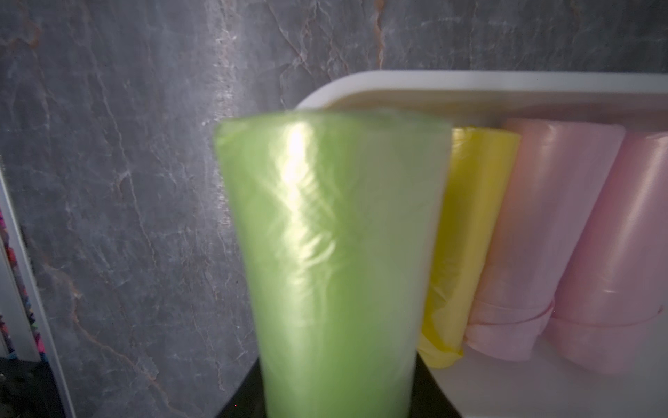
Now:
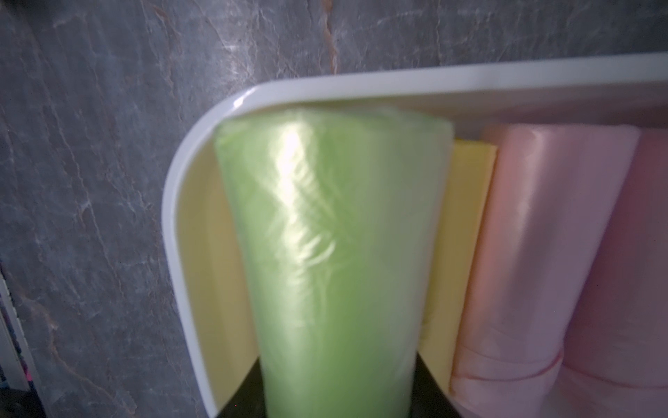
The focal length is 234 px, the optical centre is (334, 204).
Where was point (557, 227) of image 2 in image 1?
[562, 201]
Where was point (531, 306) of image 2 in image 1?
[537, 263]
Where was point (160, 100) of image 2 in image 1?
[212, 77]
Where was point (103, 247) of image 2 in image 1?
[139, 216]
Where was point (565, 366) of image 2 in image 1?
[553, 316]
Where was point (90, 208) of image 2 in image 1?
[129, 178]
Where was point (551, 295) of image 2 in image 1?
[552, 255]
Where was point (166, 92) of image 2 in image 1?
[219, 70]
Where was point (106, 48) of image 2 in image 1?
[163, 22]
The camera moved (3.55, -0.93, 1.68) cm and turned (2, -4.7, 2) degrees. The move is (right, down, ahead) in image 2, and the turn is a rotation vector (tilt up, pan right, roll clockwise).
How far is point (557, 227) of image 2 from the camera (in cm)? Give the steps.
Match in image 1: (562, 201)
Lens distortion: small
Without the rotation = (562, 201) rotated by (-2, 4.7, -2) degrees = (603, 200)
Shift in x = 603 - 557 = 46 px
Pixels from centre = 603 - 334 = 269 px
Depth = (focal length * move right - pixels from centre * move ahead) / shift = (234 * 3.55 - 269 * 1.68) / 46 = (830.7 - 451.92) / 46 = 378.78 / 46 = 8.2 cm
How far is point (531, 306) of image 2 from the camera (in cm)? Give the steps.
Match in image 1: (537, 263)
Lens distortion: small
Without the rotation = (537, 263) rotated by (-2, 4.7, -2) degrees = (578, 269)
Shift in x = 578 - 531 = 47 px
Pixels from centre = 578 - 334 = 244 px
Depth = (focal length * move right - pixels from centre * move ahead) / shift = (234 * 3.55 - 244 * 1.68) / 47 = (830.7 - 409.92) / 47 = 420.78 / 47 = 9.0 cm
